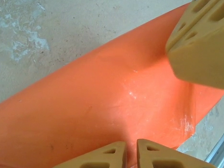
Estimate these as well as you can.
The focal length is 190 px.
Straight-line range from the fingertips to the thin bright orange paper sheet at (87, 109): 3.0 centimeters.
